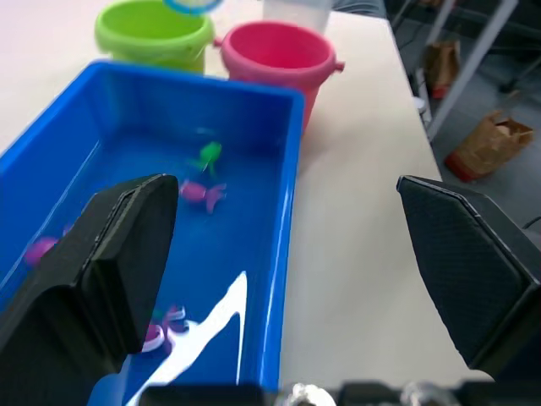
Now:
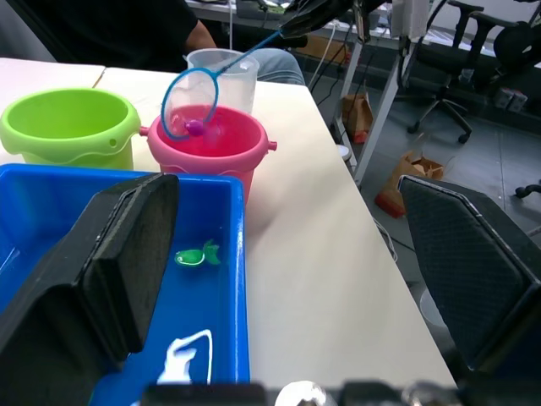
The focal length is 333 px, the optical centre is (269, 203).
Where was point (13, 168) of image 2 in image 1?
[103, 65]
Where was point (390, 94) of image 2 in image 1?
[485, 43]
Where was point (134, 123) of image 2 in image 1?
[210, 33]
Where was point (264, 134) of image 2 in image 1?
[332, 53]
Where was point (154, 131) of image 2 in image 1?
[227, 41]
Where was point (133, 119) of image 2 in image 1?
[209, 29]
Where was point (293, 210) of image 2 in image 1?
[352, 138]
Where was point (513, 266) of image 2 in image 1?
on the gripper
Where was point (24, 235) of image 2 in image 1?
[110, 127]
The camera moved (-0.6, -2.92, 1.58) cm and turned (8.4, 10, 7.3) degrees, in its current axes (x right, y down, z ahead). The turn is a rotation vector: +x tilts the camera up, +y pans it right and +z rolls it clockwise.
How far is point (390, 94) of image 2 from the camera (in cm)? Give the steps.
In image 1: (485, 43)
Lens distortion: small
Without the rotation = (485, 43) rotated by (-8.4, -10, -7.3) degrees = (385, 91)
Parallax in x = 385 - 390 = -5 px, too small to triangulate
Depth by eye ≈ 127.2 cm
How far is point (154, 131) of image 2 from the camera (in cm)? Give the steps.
In image 1: (227, 41)
Lens distortion: small
Without the rotation = (227, 41) rotated by (-8.4, -10, -7.3) degrees = (153, 102)
Parallax in y = 102 - 131 = -29 px
Pixels from centre = 102 - 203 = -101 px
Depth = (focal length * move down - pixels from centre * move ahead) / parallax = (333 * (-2.92) - (-101) * 1.58) / (-29) = (-972.36 - (-159.58)) / (-29) = -812.78 / (-29) = 28.0 cm
